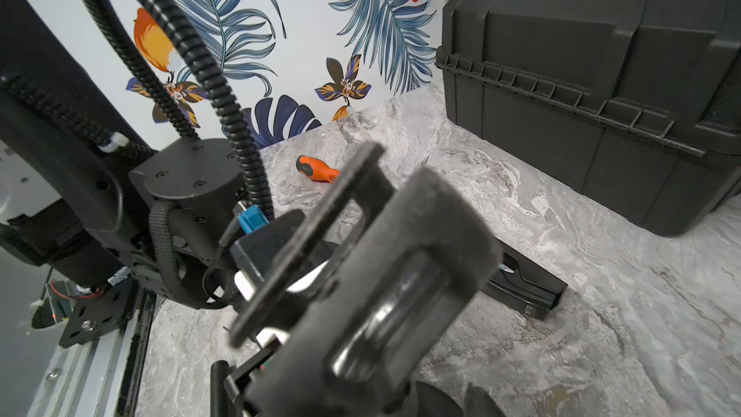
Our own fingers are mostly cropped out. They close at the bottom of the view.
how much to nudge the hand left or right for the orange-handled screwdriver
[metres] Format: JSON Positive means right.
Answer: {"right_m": -0.135}
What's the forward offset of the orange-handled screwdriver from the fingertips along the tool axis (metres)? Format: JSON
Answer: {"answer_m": 0.413}
